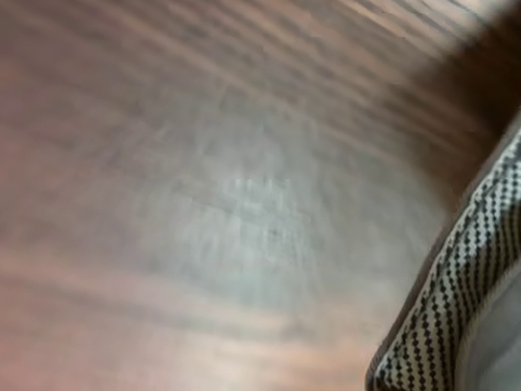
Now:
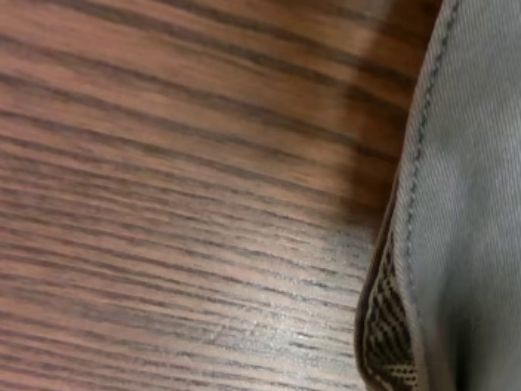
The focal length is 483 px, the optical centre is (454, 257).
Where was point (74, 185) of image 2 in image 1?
out of view
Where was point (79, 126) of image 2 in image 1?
out of view
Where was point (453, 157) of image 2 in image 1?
moved
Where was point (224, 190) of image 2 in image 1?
out of view
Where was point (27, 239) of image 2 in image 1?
out of view
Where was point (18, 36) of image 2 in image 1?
out of view
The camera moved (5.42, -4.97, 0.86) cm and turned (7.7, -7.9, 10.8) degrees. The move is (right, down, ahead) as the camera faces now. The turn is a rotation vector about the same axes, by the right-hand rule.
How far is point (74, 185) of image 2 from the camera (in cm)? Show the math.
Match in image 1: out of view, so can't triangulate
Depth: about 9.4 cm
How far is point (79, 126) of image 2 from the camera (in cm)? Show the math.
Match in image 1: out of view, so can't triangulate
Depth: about 8.9 cm
